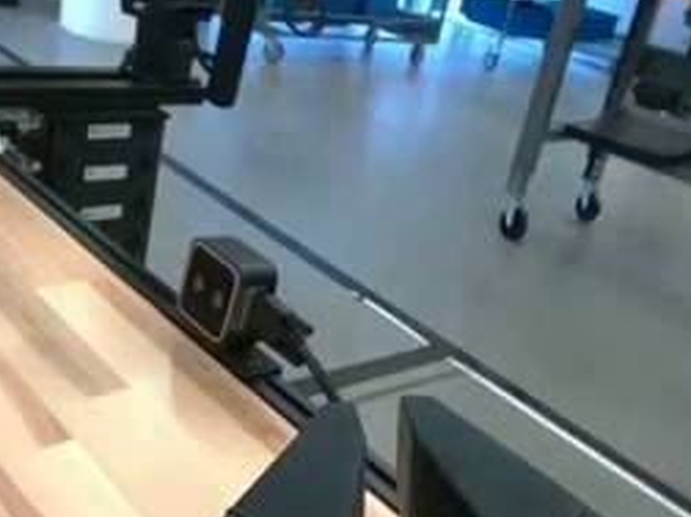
**Question:** Estimate the camera's range to the surface at (152, 347). [centimeters] No need to be exact.
**Answer:** 47 cm.

**Question:** Estimate the camera's range to the surface at (436, 6). [centimeters] No need to be exact.
**Answer:** 470 cm.

**Question:** Estimate the camera's range to the surface at (337, 413). [centimeters] No need to be exact.
**Answer:** 10 cm.

**Question:** Estimate the camera's range to the surface at (293, 422). [centimeters] No need to be exact.
**Answer:** 44 cm.

